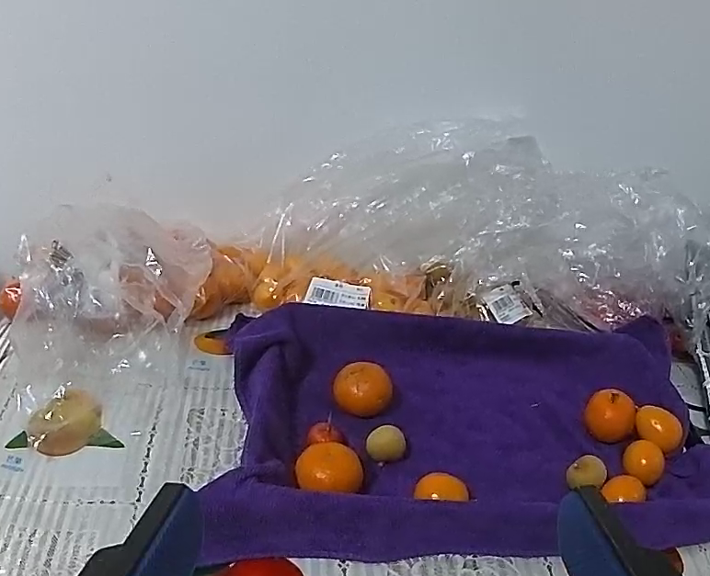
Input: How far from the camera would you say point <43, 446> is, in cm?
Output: 33.7cm.
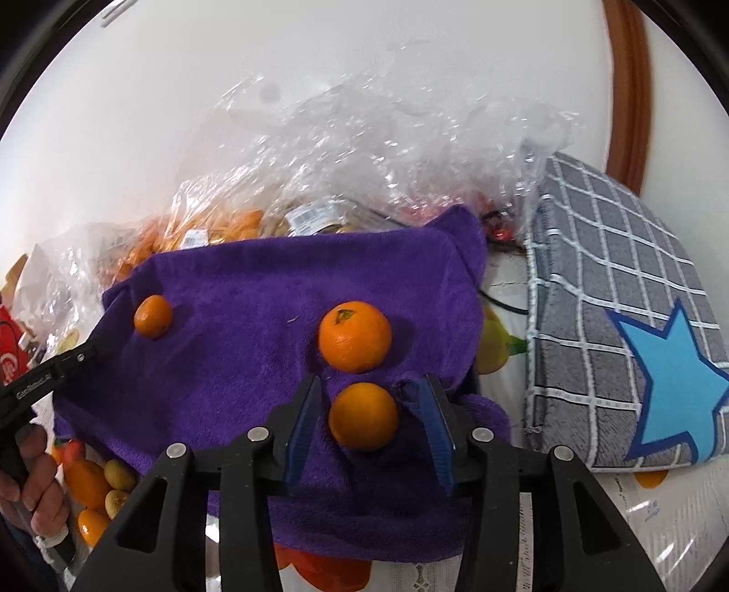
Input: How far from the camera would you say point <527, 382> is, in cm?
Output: 13.9cm.
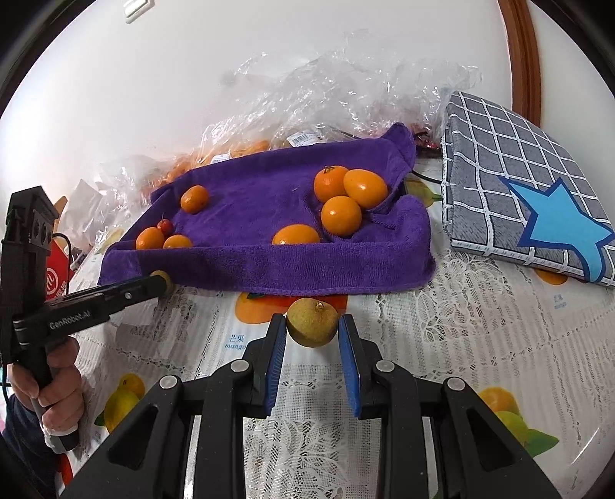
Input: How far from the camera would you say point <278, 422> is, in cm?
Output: 10.7cm.
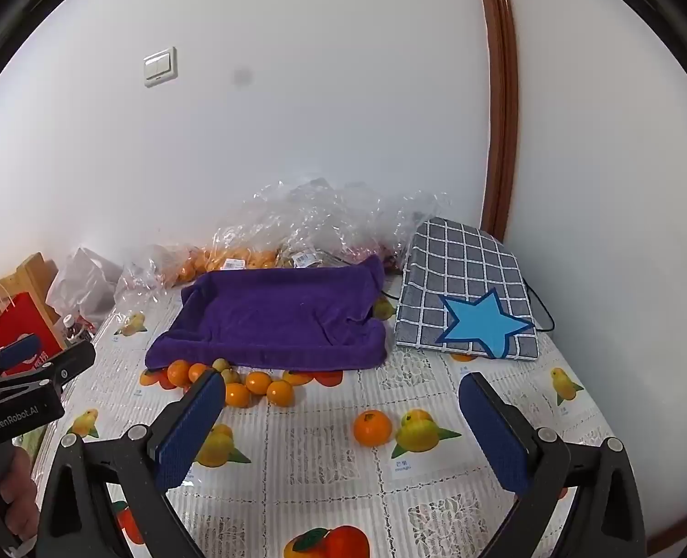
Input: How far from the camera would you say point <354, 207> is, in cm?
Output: 53.7cm.
